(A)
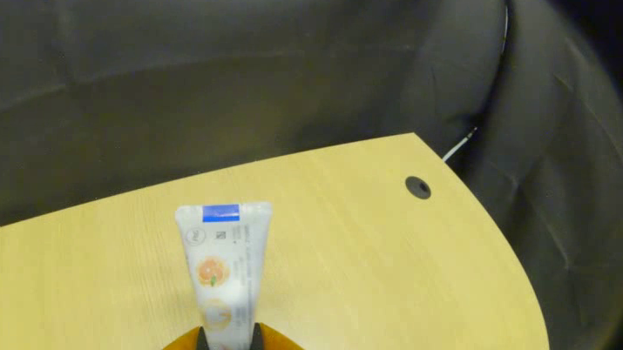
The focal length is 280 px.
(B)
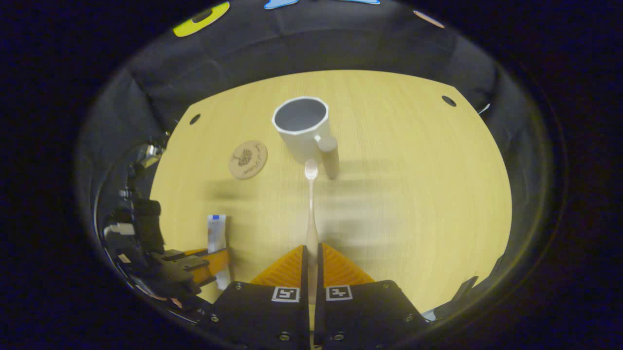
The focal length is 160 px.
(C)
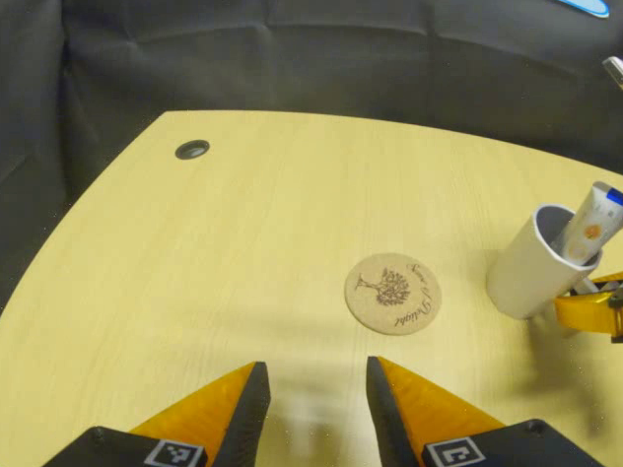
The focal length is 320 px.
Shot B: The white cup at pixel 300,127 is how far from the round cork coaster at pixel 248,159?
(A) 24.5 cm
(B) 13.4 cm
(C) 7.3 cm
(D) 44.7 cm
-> (B) 13.4 cm
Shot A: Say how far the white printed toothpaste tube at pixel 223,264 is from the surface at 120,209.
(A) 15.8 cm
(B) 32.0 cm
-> (B) 32.0 cm
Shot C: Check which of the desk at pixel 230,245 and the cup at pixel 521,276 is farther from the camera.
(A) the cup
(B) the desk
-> (B) the desk
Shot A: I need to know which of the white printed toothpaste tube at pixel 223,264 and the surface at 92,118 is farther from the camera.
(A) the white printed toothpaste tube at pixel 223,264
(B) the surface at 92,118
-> (B) the surface at 92,118
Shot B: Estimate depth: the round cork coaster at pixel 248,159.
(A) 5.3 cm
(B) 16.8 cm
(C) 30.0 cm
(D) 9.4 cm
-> (C) 30.0 cm
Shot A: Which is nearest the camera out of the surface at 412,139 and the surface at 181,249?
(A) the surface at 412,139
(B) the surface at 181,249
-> (B) the surface at 181,249
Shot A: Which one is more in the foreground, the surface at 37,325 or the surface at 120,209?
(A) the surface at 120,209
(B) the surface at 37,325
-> (B) the surface at 37,325
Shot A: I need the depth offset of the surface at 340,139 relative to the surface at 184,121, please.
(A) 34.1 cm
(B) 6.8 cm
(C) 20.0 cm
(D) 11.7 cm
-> (C) 20.0 cm
